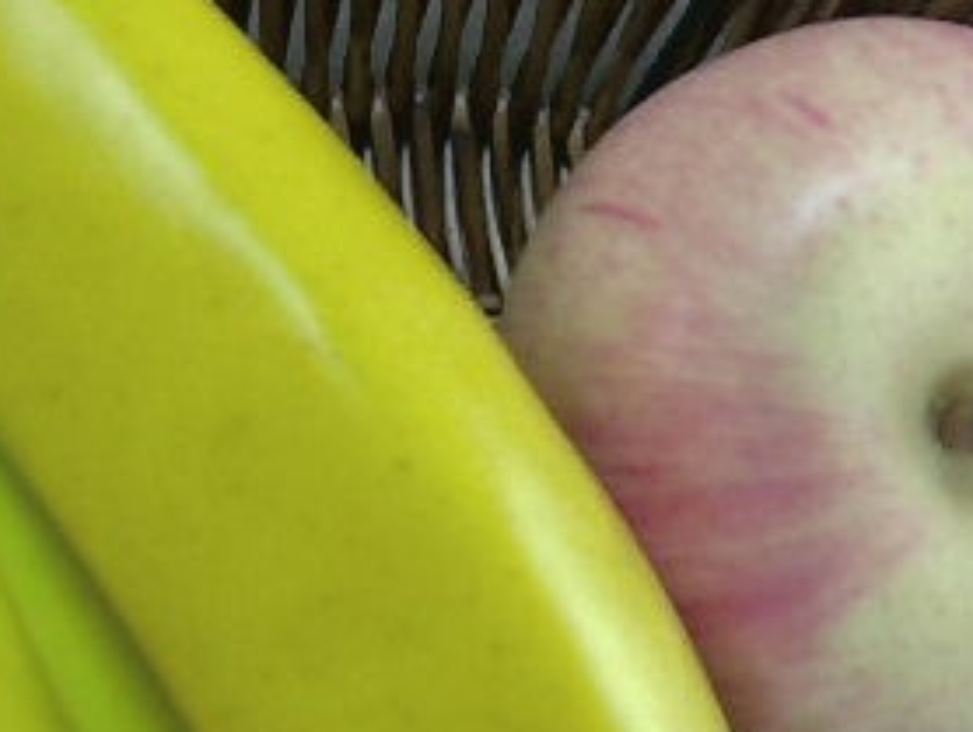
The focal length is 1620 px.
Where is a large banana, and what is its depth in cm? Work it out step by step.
Location: (418, 646)
Edges: (116, 602), (520, 377)
Span in pixels = sqrt((520 - 116)**2 + (602 - 377)**2) = 462 px
Physical span ~ 3.9 cm
Depth = focal length * physical span / span in pixels = 1620 * 3.9 / 462 = 13.7 cm
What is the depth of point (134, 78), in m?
0.131
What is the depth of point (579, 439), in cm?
15.9
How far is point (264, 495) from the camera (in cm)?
12.8
